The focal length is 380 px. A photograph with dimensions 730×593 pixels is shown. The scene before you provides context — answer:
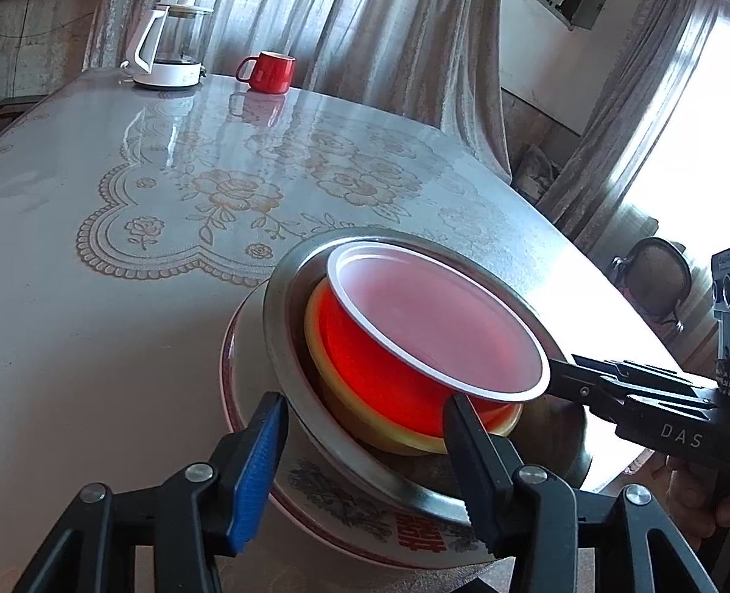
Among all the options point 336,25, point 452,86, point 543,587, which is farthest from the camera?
point 452,86

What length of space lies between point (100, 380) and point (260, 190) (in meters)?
0.254

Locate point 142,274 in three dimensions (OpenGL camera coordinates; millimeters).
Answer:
(-148, 15, -218)

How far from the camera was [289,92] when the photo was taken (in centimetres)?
75.8

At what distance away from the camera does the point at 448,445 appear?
104 millimetres

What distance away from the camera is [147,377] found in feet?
0.555

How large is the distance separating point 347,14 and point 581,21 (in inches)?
71.71

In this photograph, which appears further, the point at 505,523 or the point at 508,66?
the point at 508,66

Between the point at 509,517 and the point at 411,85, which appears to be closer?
the point at 509,517

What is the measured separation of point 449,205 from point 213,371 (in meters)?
0.428

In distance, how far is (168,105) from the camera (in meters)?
0.476

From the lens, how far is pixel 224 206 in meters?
0.313

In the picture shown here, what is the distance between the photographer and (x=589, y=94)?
7.140ft

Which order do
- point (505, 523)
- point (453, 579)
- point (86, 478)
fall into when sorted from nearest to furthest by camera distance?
1. point (505, 523)
2. point (86, 478)
3. point (453, 579)

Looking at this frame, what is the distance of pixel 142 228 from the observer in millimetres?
252

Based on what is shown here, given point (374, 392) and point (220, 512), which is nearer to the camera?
point (220, 512)

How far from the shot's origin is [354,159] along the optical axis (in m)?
0.530

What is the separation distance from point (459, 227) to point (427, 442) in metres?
0.389

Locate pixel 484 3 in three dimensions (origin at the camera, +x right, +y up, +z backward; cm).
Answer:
(65.5, 160.0, -150.5)

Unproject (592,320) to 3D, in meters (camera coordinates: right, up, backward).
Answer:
(0.302, -0.031, -0.433)

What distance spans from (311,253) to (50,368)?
155 mm

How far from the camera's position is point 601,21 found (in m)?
1.831

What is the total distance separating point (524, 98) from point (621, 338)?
2573 mm
